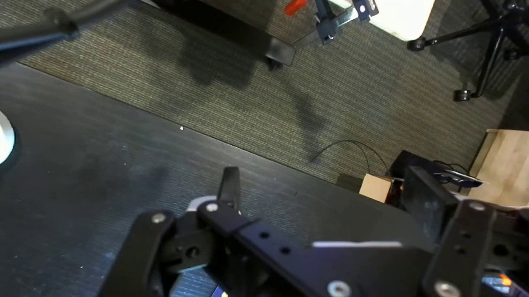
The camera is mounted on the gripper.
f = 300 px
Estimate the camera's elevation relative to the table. 0.477 meters.
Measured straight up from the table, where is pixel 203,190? 0.000 meters.
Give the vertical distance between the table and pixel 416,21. 0.026 meters.
